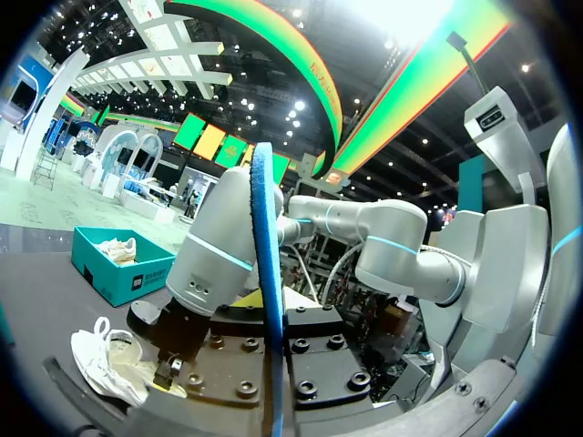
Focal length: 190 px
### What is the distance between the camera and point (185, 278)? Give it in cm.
About 18.7 cm from the camera.

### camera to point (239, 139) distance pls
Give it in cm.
About 665.4 cm.

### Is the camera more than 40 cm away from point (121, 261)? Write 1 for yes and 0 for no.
1

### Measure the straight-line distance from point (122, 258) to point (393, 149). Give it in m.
About 6.306 m.

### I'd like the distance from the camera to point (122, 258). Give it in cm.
Point (122, 258) sits about 54.3 cm away.

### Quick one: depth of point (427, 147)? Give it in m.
Close to 4.078 m.

